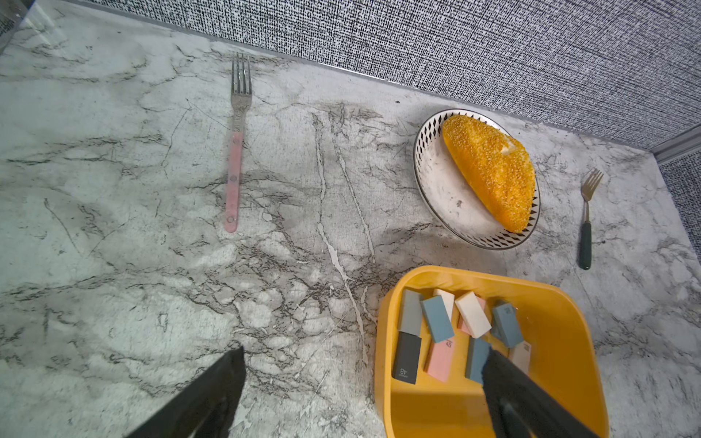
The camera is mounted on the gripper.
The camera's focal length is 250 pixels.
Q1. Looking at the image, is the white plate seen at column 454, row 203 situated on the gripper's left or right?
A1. Right

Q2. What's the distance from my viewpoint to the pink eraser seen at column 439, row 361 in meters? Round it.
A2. Roughly 0.27 m

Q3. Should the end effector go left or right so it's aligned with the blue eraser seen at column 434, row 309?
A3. Right

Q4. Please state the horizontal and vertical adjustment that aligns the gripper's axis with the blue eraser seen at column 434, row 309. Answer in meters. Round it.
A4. 0.08 m to the right, 0.11 m down

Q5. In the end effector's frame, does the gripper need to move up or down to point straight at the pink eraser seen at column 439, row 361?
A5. Down

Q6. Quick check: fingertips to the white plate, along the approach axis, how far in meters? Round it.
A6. Roughly 0.26 m

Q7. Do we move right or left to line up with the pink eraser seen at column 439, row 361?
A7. Right

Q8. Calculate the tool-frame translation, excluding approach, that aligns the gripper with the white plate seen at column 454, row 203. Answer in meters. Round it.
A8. 0.13 m to the right, 0.04 m down

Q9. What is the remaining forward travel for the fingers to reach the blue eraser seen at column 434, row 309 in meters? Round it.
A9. Roughly 0.14 m

